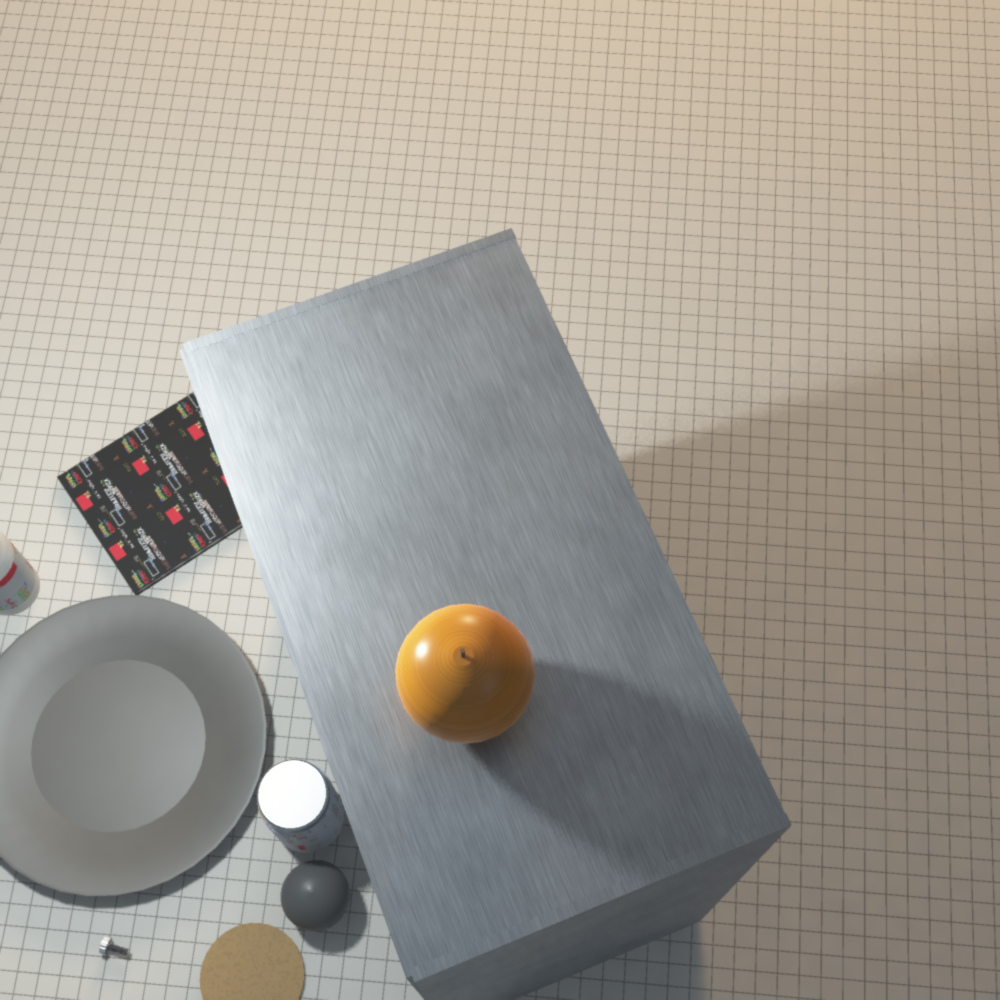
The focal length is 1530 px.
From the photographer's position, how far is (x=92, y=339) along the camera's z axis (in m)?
1.476

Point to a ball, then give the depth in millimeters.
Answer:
(315, 895), 1224 millimeters

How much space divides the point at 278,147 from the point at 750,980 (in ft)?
3.014

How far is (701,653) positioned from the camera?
2.884 feet

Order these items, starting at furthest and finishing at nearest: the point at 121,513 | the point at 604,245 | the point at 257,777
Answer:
1. the point at 604,245
2. the point at 121,513
3. the point at 257,777

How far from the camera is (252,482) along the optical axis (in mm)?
922

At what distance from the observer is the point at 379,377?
0.947m

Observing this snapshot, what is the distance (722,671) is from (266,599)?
412 millimetres

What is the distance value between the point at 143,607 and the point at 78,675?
0.082 m

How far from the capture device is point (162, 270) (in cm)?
150.4

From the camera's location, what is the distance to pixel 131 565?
1380 mm

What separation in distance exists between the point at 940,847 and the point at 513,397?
0.615 metres

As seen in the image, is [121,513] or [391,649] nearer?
[391,649]

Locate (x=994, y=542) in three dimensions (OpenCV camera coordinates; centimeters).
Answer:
(44.9, 3.9, 138.8)

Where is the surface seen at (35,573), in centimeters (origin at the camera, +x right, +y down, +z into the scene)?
(-41.8, 6.6, 137.5)

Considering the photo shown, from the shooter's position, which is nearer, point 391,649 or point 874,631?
point 391,649

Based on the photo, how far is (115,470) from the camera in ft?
4.641

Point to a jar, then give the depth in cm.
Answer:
(300, 805), 120.5 cm

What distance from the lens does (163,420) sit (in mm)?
1433
